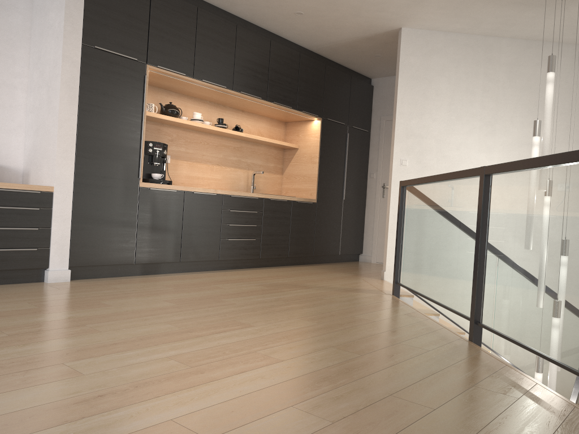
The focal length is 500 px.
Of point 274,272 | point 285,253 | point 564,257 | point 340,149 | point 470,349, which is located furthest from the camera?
point 340,149

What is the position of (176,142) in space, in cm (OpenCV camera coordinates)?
(-123, -82, 546)

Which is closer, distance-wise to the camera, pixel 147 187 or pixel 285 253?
pixel 147 187

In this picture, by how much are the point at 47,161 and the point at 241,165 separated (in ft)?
8.57

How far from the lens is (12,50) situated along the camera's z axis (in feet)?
13.6

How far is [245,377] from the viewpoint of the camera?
201 centimetres

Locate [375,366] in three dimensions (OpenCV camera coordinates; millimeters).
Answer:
(390, 677, 2269)

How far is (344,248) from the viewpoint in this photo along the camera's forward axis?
701cm

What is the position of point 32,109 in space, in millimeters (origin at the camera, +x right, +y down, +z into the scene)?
(-2145, -899, 4186)

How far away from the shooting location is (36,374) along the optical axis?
189cm

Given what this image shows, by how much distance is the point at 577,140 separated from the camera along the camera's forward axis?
551 cm

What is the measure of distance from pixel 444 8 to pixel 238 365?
409cm

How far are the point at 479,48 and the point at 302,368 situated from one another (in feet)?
14.9

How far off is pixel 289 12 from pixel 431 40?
1.55 meters

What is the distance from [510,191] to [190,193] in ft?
10.3

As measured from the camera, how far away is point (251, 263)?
18.7ft

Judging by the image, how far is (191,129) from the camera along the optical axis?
5557mm

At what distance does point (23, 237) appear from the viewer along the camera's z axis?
3738 millimetres

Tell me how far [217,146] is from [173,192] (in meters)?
1.32

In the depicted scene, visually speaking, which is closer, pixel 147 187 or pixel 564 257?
pixel 564 257

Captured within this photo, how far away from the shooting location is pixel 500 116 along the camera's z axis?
5433mm

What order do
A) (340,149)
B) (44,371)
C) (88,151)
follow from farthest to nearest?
(340,149) → (88,151) → (44,371)

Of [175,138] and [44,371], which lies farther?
[175,138]
